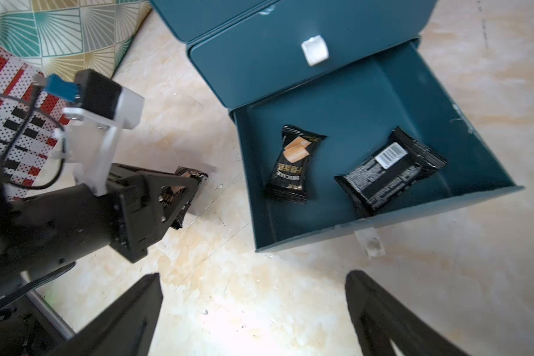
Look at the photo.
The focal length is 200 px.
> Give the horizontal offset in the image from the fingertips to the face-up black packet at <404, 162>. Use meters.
right 0.150
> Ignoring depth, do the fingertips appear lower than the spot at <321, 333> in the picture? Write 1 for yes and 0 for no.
0
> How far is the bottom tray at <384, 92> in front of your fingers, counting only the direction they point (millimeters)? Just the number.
197
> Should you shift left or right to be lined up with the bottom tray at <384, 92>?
right
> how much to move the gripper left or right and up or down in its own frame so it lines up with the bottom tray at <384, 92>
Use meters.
right 0.160, then up 0.064
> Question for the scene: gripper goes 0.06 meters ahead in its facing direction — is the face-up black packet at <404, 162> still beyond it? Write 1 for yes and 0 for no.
1
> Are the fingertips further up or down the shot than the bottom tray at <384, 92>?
down
